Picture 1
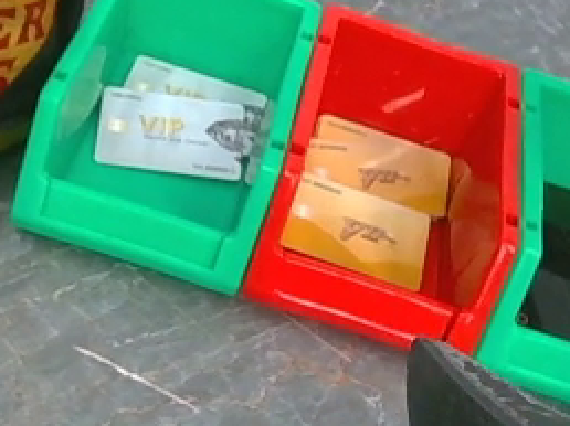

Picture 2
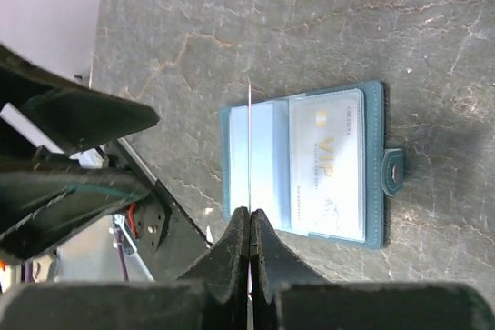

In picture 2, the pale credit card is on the right.
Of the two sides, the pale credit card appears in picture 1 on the left.
